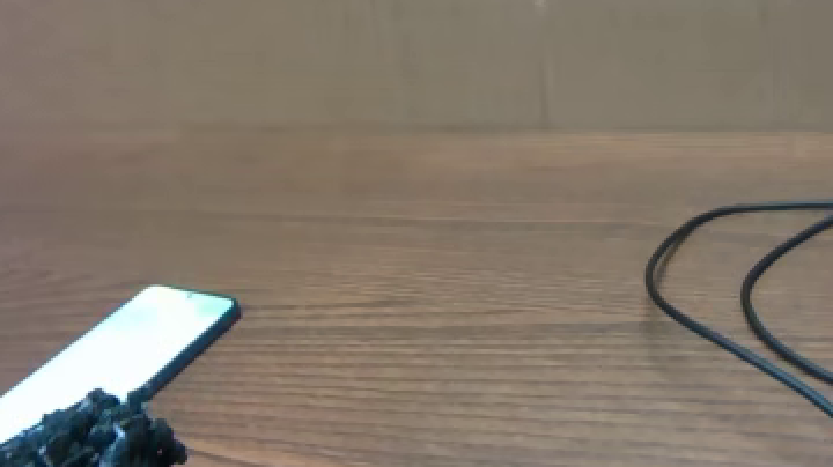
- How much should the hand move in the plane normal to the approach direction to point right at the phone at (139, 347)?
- 21.4 centimeters left, 19.6 centimeters down
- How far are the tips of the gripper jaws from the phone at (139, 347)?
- Around 39.0 centimeters
